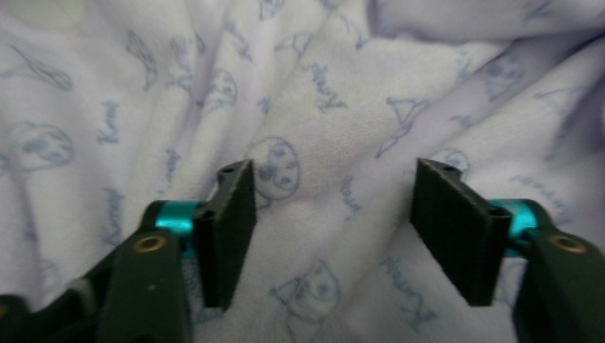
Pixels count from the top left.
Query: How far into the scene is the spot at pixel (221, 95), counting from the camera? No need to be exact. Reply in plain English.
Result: It's about 14 centimeters away.
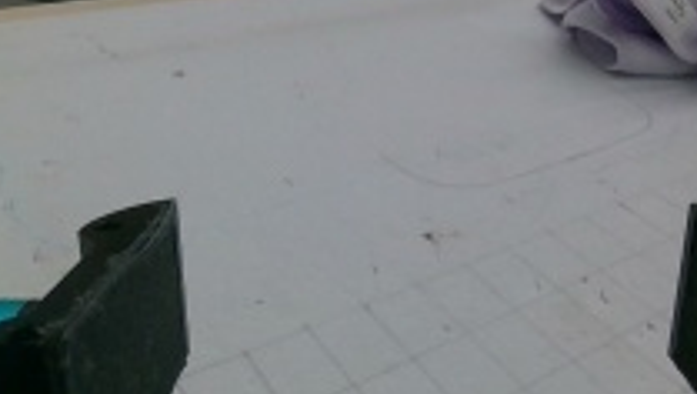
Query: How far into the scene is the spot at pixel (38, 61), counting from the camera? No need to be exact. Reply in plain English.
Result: It's about 34 centimeters away.
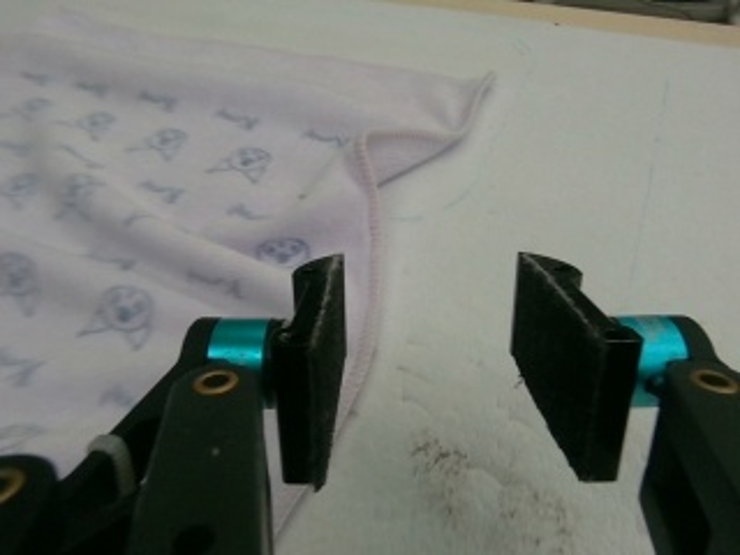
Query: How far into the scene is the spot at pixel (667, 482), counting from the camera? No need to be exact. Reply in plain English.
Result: It's about 7 centimeters away.
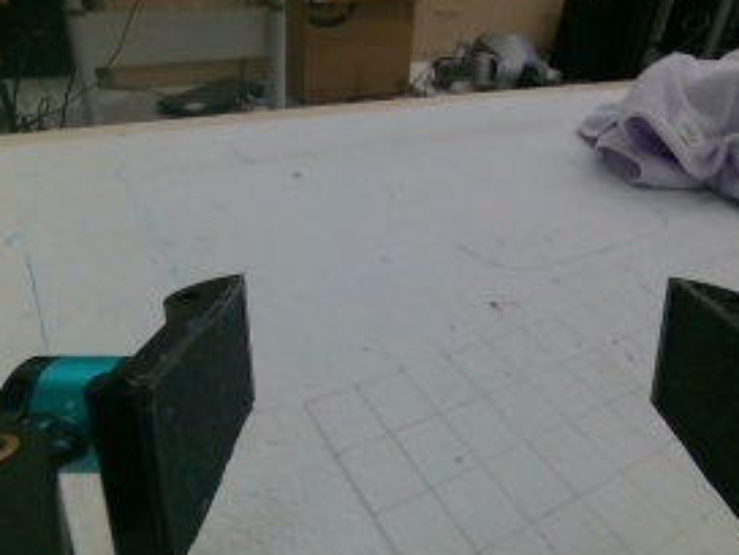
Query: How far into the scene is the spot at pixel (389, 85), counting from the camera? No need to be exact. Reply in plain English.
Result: It's about 260 centimeters away.
